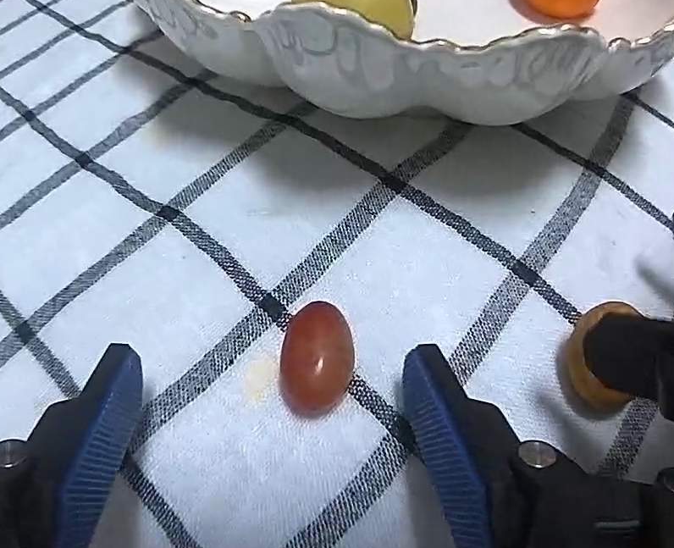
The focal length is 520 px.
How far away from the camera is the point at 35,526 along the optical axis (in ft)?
0.204

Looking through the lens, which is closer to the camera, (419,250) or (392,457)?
(392,457)

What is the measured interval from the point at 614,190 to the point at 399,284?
93mm

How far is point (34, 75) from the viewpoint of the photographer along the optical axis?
0.719ft

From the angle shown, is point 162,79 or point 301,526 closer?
point 301,526

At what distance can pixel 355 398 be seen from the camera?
0.134 meters

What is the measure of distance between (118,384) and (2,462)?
0.113 ft

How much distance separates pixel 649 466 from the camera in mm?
117

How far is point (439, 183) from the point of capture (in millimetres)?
175

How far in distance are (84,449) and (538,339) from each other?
119mm

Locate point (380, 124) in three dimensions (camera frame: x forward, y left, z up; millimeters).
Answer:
(193, -17, 57)

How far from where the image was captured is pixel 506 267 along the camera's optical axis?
15.6cm

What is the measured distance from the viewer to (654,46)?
128mm

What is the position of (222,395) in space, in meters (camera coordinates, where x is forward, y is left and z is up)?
(0.133, 0.030, -0.032)

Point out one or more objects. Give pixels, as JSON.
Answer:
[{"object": "small orange fruit", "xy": [578, 368]}]

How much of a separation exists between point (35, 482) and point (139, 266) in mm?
96

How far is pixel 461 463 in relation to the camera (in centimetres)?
8.4
